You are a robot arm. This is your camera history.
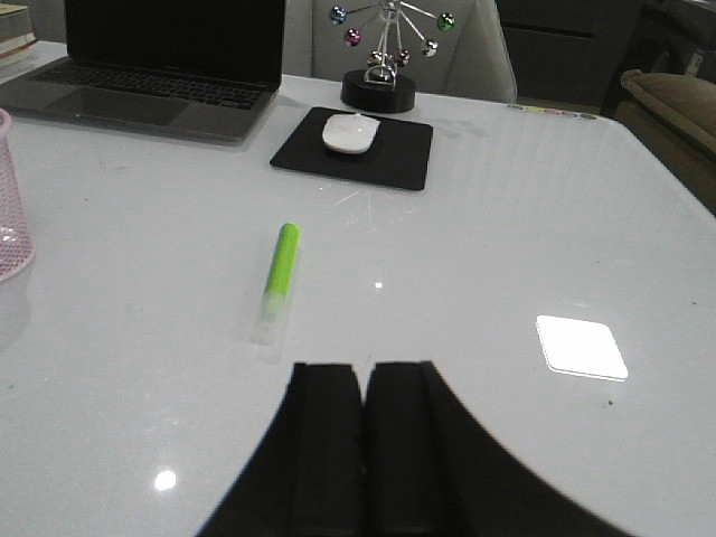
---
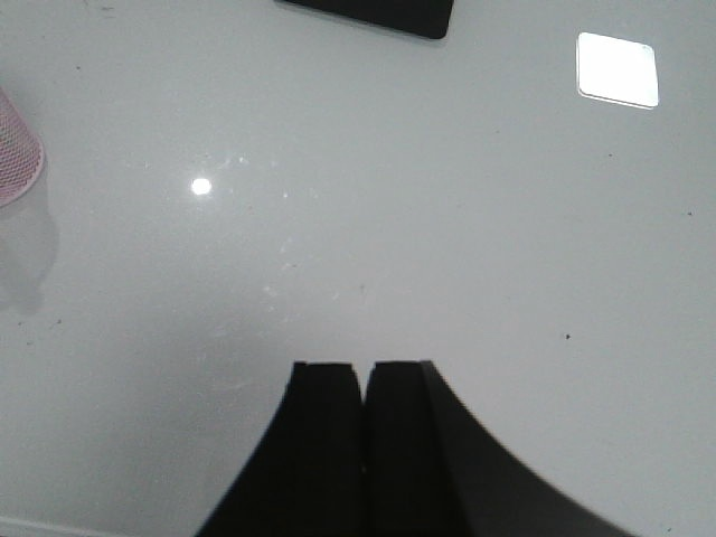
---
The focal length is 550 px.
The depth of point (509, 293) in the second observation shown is 403 mm.
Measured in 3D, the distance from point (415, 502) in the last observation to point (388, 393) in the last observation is 28 mm.
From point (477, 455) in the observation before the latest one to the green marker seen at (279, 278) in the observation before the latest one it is 314 mm.
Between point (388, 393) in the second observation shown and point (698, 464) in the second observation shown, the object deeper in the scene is point (698, 464) in the second observation shown.
